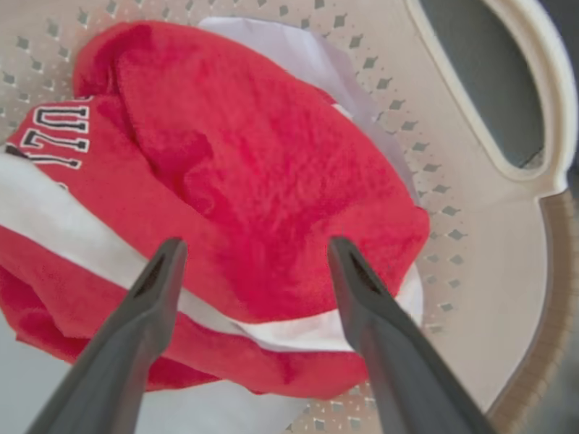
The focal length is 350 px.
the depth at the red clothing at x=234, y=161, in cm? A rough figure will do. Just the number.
15

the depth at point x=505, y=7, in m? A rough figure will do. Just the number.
0.13

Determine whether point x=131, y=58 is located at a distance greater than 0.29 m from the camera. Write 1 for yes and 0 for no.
0

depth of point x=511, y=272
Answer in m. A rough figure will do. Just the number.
0.16

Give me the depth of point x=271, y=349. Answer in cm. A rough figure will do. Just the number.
13

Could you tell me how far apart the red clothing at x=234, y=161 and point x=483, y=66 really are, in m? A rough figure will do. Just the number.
0.31

